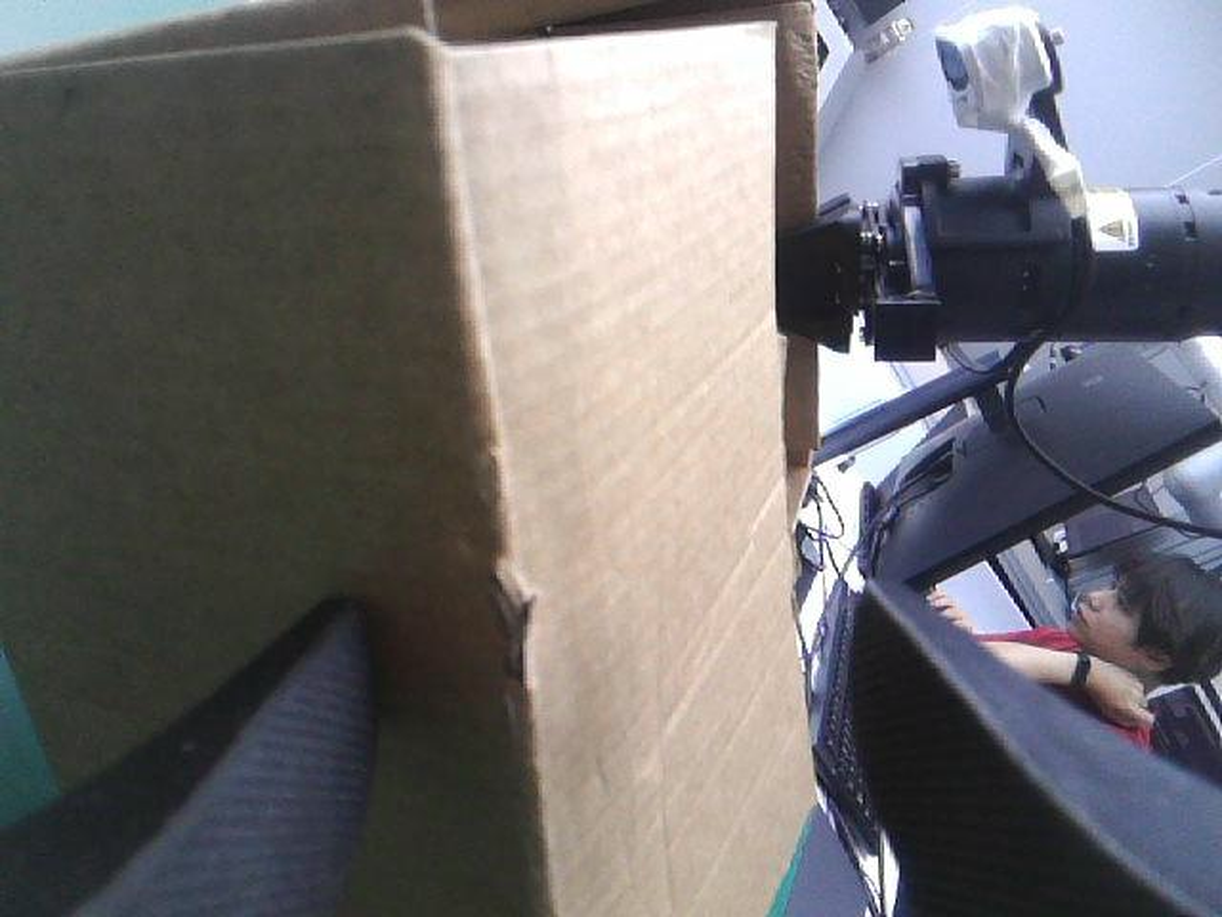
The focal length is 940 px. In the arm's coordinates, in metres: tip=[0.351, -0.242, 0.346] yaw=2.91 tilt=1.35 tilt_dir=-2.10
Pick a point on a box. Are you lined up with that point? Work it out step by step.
Box: pixel (392, 316)
Spot straight below the gripper: (580, 675)
Offset right in the picture ≈ -0.049 m
Offset up in the picture ≈ 0.013 m
Picture right, in the arm's axes = (cos(yaw), sin(yaw)) = (cos(2.91), sin(2.91)) = (-0.973, 0.230)
Picture up, in the arm's axes = (-sin(yaw), cos(yaw)) = (-0.230, -0.973)
Move = offset right · picture right + offset up · picture up = -0.049 · (-0.973, 0.230) + 0.013 · (-0.230, -0.973) = (0.045, -0.024) m
Goal = tip + move = (0.351, -0.242) + (0.045, -0.024) = (0.396, -0.266) m
Length of the move = √(0.045² + (-0.024)²) = 0.051 m
Lined up (within 0.02 m)? 0.051 ≥ 0.02, so no
